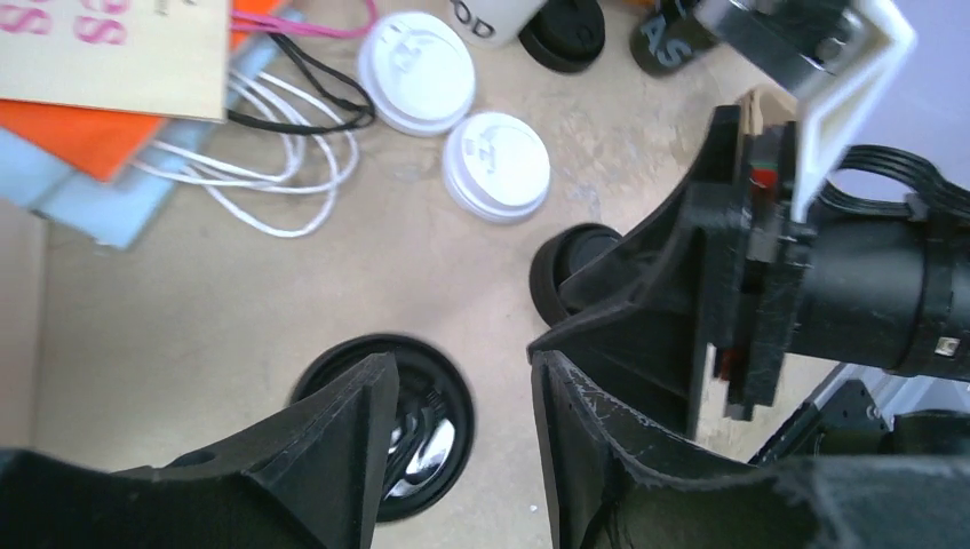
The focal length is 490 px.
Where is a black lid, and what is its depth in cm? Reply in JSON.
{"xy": [564, 34], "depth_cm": 42.8}
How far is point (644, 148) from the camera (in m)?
0.473
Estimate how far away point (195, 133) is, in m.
0.308
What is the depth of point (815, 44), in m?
0.125
